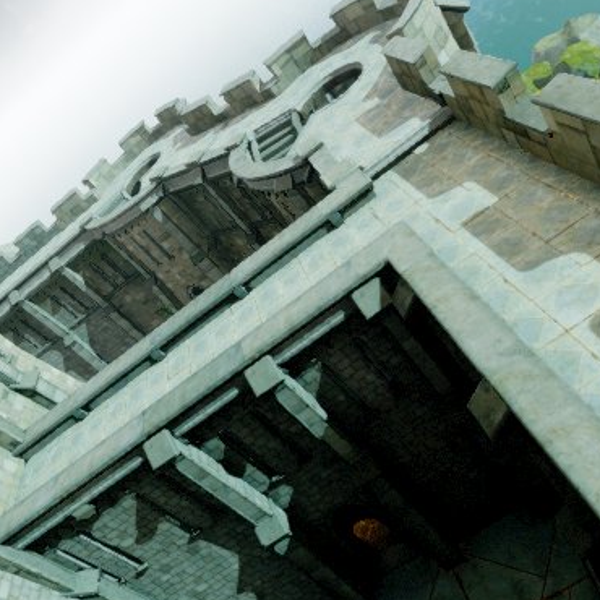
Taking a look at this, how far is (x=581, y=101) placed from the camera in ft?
29.3

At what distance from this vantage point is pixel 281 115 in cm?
2244

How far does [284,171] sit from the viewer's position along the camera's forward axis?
1825 cm

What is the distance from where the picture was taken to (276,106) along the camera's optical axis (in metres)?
23.7

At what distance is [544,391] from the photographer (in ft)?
24.7

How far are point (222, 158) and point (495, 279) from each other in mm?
16913

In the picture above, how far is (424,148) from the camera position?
14.5 metres

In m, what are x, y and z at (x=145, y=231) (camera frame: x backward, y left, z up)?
(-29.39, 9.10, 4.08)

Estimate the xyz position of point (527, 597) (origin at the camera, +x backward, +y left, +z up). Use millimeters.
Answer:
(-15555, -6238, -8206)

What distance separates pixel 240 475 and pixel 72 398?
601 centimetres

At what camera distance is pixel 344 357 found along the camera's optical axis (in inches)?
518

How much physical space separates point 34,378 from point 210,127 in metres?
16.6

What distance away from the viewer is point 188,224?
29.5 meters

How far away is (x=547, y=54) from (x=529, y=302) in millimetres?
32449

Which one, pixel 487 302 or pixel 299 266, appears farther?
pixel 299 266

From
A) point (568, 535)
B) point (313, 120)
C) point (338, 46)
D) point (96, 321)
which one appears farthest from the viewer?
point (96, 321)

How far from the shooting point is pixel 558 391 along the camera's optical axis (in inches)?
292

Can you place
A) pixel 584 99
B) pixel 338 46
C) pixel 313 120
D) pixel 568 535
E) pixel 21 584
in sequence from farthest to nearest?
pixel 338 46
pixel 313 120
pixel 21 584
pixel 568 535
pixel 584 99

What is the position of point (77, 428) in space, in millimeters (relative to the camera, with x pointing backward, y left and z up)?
(-15820, 6967, -3966)

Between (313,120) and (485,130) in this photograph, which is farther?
(313,120)

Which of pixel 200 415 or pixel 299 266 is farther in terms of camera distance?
pixel 299 266

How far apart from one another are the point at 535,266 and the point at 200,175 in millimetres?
18859

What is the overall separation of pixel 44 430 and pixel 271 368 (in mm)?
8591
